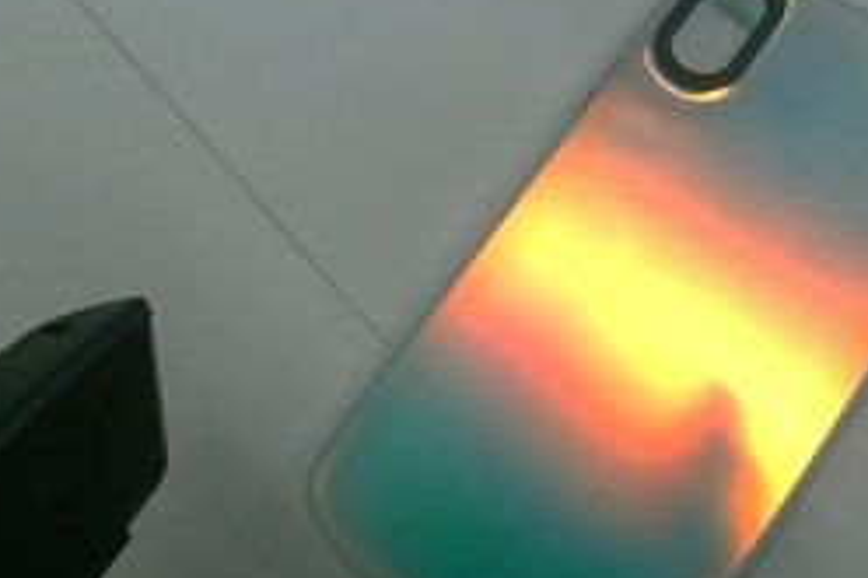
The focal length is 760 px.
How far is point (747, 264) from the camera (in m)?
0.154
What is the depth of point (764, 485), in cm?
14.4
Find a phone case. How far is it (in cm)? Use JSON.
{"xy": [649, 355], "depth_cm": 15.1}
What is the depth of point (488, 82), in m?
0.168
